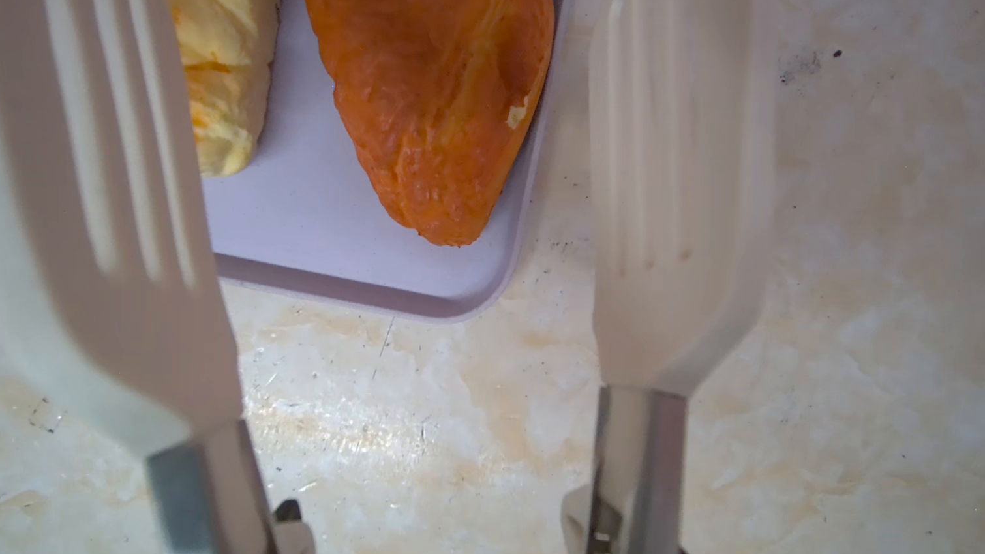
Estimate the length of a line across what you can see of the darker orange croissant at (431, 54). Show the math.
Actual size ≈ 9.3 cm
Edge pixels: (335, 83), (553, 19)
Apparent size = sqrt((553 - 335)^2 + (83 - 19)^2) = 227 px
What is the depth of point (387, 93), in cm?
16.2
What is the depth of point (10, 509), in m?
0.214
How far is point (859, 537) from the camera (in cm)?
23.4
